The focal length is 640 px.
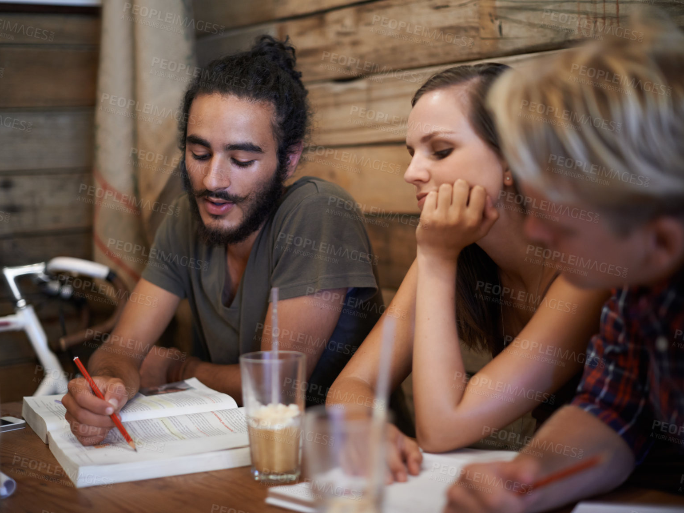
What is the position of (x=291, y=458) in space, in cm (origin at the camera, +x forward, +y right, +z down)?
(79, -6, 25)

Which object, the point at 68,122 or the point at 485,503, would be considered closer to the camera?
the point at 485,503

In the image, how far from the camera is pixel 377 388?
111 cm

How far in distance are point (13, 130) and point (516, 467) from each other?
1981 millimetres

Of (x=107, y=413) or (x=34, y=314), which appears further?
(x=34, y=314)

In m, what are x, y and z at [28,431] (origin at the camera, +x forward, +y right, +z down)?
(1.06, -0.52, 0.29)

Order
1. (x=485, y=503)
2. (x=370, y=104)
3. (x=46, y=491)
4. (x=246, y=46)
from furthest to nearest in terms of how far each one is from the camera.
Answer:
(x=246, y=46)
(x=370, y=104)
(x=46, y=491)
(x=485, y=503)

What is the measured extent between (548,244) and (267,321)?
734 mm

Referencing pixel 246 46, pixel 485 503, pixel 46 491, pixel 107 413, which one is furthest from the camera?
pixel 246 46

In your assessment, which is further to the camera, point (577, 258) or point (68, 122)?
point (68, 122)

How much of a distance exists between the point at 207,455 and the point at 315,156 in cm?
122

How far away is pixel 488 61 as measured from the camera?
1.48 meters

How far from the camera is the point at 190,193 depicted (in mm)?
1540

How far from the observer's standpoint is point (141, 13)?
6.21 feet

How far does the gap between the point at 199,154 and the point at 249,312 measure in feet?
1.22

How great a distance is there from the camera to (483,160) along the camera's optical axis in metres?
1.08

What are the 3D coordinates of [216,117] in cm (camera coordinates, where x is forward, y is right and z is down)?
(141, -27, -30)

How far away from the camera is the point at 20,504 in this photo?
75cm

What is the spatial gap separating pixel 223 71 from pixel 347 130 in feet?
1.45

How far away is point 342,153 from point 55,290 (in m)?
1.00

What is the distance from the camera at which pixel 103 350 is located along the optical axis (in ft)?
4.64

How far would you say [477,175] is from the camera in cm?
108

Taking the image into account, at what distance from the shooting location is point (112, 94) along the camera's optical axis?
1973 millimetres
